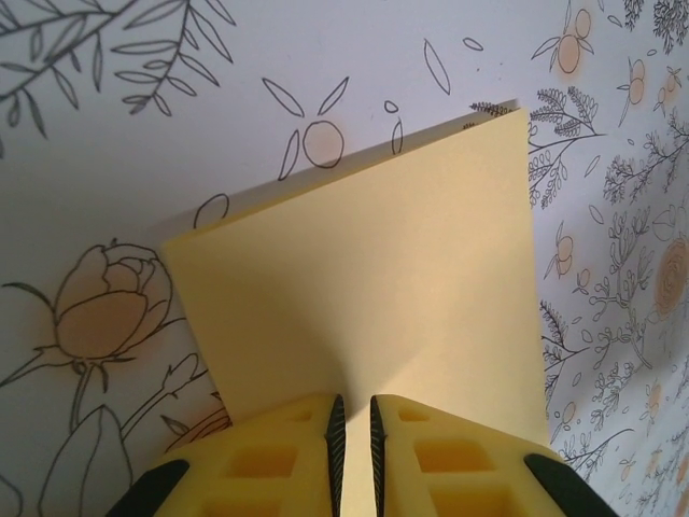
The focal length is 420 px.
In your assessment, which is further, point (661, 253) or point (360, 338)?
point (661, 253)

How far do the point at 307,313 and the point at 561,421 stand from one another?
0.130 meters

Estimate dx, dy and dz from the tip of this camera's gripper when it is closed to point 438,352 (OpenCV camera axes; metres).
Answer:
(0.022, -0.009, 0.018)

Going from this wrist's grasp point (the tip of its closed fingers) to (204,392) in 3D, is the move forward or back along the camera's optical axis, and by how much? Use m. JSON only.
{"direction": "back", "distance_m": 0.018}

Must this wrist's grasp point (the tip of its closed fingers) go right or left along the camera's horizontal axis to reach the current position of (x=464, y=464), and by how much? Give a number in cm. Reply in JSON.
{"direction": "right", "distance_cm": 1.8}

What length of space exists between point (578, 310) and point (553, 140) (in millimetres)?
66

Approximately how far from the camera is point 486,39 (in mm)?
102

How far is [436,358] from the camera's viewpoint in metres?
0.111

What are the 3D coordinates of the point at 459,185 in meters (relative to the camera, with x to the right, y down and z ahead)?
(0.028, -0.018, 0.104)

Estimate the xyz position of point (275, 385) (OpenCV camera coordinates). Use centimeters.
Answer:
(-1.5, 2.5, 8.4)

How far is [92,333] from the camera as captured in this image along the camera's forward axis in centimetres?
6.4

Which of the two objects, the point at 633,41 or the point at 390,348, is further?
the point at 633,41

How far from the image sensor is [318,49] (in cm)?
7.7

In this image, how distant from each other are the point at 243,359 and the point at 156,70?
0.051m

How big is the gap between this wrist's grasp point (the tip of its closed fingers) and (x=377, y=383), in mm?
10

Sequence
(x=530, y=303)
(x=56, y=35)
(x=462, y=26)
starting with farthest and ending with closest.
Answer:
1. (x=530, y=303)
2. (x=462, y=26)
3. (x=56, y=35)

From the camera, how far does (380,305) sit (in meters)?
0.096

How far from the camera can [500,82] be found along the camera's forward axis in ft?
0.352

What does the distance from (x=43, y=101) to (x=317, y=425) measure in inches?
2.53

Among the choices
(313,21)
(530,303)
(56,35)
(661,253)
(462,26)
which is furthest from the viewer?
(661,253)

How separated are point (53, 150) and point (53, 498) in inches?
2.09

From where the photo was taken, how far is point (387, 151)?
0.090 meters

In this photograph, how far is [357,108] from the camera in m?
0.084

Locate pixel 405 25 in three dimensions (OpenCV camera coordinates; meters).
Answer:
(0.012, -0.049, 0.087)

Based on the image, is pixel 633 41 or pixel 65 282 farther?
pixel 633 41

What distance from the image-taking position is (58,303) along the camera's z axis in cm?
6.1

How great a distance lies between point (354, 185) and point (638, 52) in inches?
5.16
